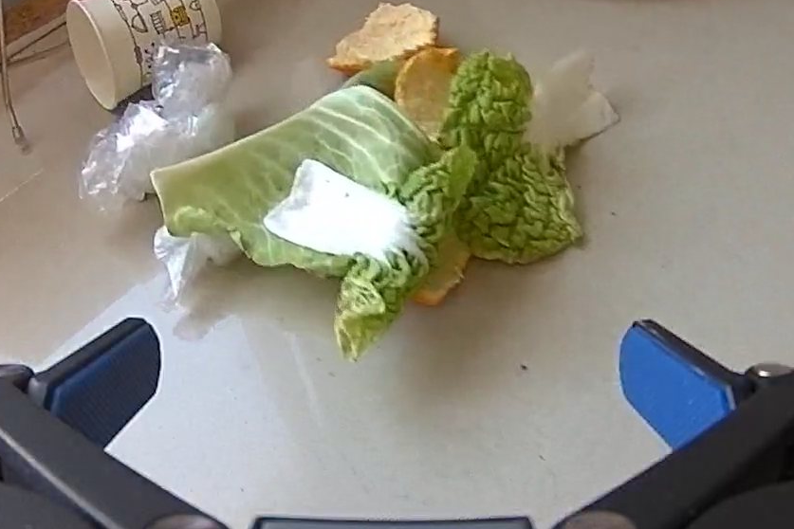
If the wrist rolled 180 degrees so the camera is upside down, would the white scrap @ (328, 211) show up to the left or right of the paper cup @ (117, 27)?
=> Left.
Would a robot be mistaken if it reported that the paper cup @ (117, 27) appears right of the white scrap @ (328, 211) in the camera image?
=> Yes.
